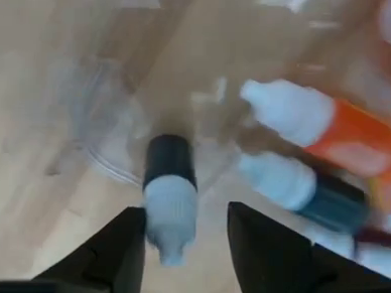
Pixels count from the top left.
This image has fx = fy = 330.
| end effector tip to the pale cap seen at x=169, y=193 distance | 1.4 centimetres |
